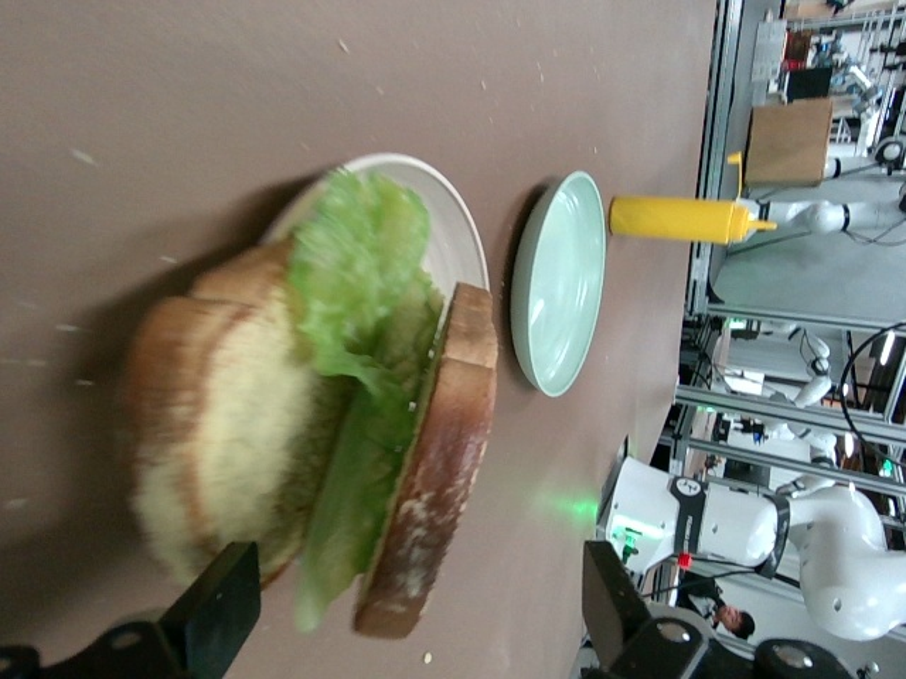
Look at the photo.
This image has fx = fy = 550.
* **approach-axis distance from the fingertips to the mint-green plate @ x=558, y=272 (centimetres):** 37
* **jaw alignment to the mint-green plate (centimetres; positive means right and down):** (+11, -10)
* **jaw tips to the sandwich forward along the approach axis (centimetres):** 2
* **L/R of the sandwich w.r.t. gripper:** left
